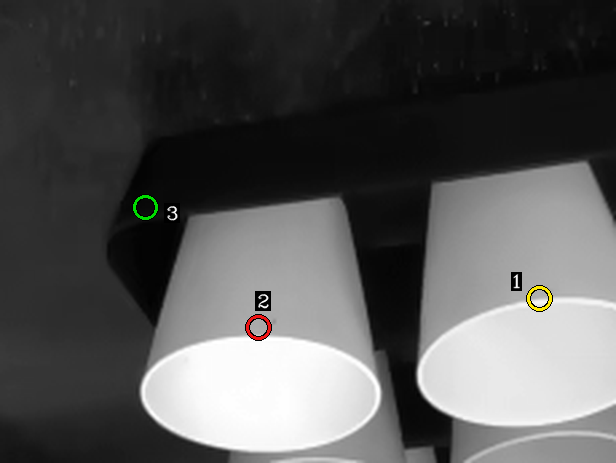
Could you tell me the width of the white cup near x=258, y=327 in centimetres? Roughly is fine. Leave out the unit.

7

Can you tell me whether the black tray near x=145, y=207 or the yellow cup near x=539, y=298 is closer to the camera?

yellow cup

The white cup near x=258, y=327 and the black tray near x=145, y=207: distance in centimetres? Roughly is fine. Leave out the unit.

6

